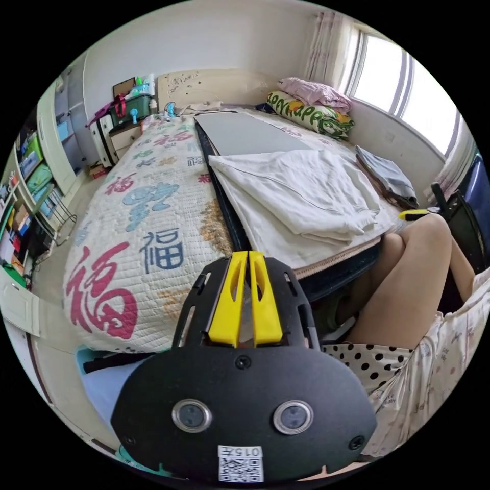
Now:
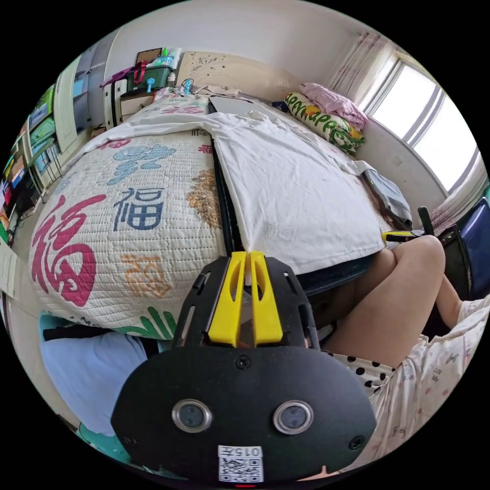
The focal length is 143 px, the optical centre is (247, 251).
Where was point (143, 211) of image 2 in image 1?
[167, 253]
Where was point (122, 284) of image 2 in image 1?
[162, 315]
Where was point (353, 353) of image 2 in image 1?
[372, 341]
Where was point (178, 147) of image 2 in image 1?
[180, 182]
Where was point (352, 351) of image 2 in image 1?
[371, 339]
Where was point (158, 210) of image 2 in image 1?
[180, 249]
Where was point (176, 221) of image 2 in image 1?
[197, 256]
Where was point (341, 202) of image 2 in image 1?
[339, 200]
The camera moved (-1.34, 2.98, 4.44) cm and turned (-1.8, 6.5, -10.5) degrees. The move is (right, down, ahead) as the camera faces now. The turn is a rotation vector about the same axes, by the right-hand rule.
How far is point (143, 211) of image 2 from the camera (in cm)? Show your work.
Match in image 1: (167, 253)
Lens distortion: too large to triangulate
Estimated depth ≈ 20.2 cm
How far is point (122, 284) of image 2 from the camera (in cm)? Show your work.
Match in image 1: (162, 315)
Lens distortion: too large to triangulate
Estimated depth ≈ 17.4 cm
